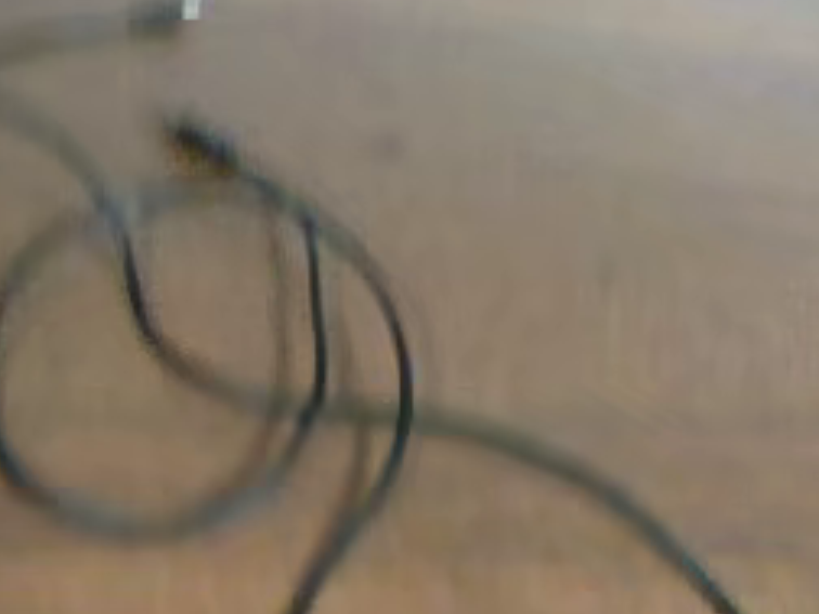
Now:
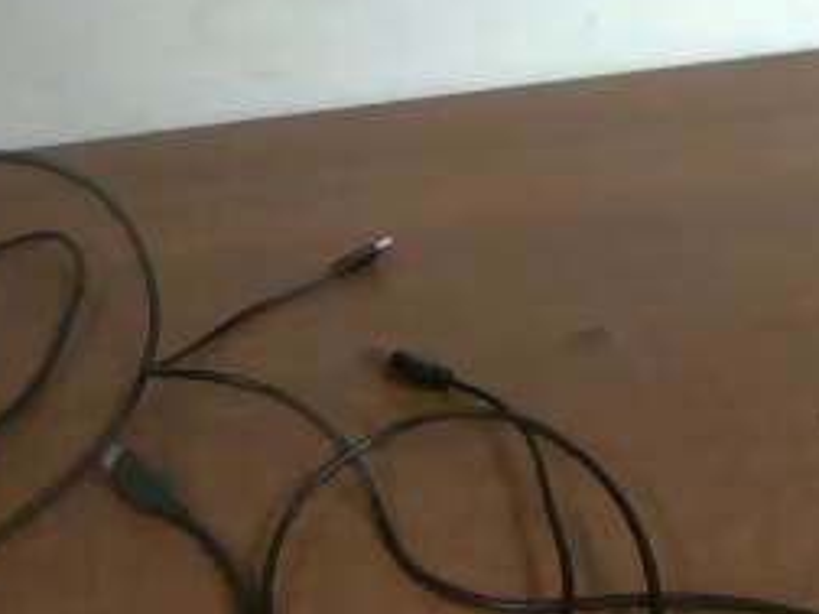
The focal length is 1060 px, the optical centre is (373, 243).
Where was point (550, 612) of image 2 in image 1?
[295, 412]
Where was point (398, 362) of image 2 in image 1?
[182, 131]
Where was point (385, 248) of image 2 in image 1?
[192, 16]
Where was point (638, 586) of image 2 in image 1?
[390, 400]
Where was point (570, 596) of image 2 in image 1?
[319, 397]
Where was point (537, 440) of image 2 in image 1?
[318, 241]
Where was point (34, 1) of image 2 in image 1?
out of view
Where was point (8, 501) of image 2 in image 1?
out of view
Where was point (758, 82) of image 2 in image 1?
out of view
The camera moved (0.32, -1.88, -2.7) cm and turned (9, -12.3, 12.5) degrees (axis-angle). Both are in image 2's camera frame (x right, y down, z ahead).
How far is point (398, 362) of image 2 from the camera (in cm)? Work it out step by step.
In image 1: (182, 131)
Lens distortion: small
Without the rotation = (182, 131) rotated by (-9, 12.3, -12.5) degrees = (409, 316)
Shift in y = 316 - 362 = -46 px
Pixels from centre = 316 - 243 = 73 px
Depth = (focal length · move down - pixels from centre · move ahead) / shift = (1060 · (-1.88) - 73 · (-2.7)) / (-46) = (-1992.8 - (-197.1)) / (-46) = -1795.7 / (-46) = 39.0 cm
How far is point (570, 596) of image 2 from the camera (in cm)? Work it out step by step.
In image 1: (319, 397)
Lens distortion: small
Without the rotation = (319, 397) rotated by (-9, 12.3, -12.5) degrees = (605, 559)
Shift in y = 559 - 596 = -37 px
Pixels from centre = 559 - 243 = 316 px
Depth = (focal length · move down - pixels from centre · move ahead) / shift = (1060 · (-1.88) - 316 · (-2.7)) / (-37) = (-1992.8 - (-853.2)) / (-37) = -1139.6 / (-37) = 30.8 cm
